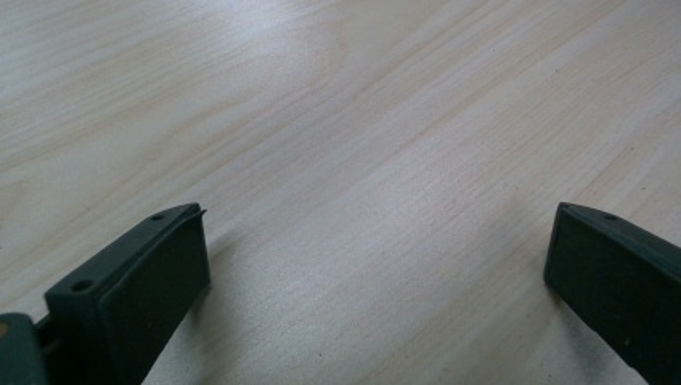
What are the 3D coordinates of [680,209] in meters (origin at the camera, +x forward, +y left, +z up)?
(0.110, -0.107, -0.005)

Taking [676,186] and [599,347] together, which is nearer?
[599,347]

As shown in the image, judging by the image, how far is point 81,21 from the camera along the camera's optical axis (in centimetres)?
15.0

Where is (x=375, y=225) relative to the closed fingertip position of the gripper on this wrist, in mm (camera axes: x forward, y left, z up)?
(-6, -1, -3)

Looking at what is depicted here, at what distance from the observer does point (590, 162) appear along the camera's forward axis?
117mm

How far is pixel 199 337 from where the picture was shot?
3.71 inches

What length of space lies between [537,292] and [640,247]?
45 millimetres

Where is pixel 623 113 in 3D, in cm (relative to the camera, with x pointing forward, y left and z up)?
(12.6, -10.4, 2.9)

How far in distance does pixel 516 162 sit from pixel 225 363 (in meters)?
0.109

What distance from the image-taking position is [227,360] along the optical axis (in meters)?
0.092

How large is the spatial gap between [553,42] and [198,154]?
14.7 cm

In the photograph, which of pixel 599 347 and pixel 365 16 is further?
pixel 365 16

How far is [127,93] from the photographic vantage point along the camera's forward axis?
0.132m

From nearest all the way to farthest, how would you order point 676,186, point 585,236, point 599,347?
point 585,236
point 599,347
point 676,186

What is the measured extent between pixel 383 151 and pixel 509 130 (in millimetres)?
46

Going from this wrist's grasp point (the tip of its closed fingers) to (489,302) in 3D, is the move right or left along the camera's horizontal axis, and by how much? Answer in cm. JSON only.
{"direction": "right", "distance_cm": 3.2}

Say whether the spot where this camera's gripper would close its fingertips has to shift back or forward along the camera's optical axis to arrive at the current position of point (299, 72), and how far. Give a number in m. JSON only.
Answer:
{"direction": "forward", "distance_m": 0.023}

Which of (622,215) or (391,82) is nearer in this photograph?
(622,215)

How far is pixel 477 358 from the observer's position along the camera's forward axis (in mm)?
92

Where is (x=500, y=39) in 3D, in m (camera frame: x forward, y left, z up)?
(0.144, -0.066, 0.064)

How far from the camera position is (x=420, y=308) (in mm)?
97

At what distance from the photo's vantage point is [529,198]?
4.40 inches

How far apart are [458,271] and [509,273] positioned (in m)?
0.015

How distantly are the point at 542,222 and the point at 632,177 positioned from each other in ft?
0.123

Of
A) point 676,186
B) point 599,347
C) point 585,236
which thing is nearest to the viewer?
point 585,236

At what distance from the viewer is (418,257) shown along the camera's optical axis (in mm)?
104

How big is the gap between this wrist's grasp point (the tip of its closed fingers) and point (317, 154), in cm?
2.8
